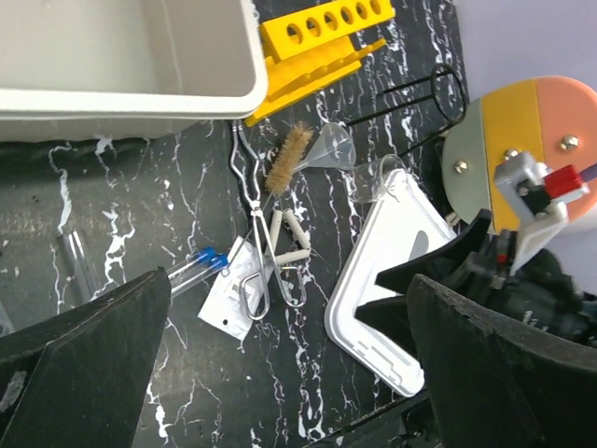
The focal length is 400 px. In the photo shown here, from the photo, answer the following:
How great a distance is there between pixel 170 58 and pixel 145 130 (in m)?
0.084

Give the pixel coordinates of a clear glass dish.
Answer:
(379, 178)

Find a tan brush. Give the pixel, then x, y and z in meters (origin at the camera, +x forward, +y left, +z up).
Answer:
(285, 159), at (0.473, 0.015, 0.076)

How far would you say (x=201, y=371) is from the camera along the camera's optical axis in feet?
1.290

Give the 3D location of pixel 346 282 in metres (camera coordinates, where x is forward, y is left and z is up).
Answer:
(0.524, -0.062, -0.076)

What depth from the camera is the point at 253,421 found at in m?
0.422

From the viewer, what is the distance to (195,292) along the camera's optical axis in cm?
40.0

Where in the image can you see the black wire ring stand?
(425,98)

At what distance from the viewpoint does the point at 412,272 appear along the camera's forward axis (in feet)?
1.213

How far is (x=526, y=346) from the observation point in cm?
7.7

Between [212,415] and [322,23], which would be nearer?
[212,415]

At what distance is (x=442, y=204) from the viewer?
71.3 centimetres

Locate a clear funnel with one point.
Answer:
(333, 144)

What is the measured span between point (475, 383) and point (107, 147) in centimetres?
36.1

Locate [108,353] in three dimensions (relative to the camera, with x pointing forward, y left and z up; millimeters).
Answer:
(99, 47, -32)

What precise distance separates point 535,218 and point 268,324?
289 mm

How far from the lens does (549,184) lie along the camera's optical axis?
0.259 m

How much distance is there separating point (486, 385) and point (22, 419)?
9.1cm

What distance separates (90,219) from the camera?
0.346m

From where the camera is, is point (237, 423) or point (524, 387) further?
point (237, 423)

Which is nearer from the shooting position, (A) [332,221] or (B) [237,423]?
(B) [237,423]
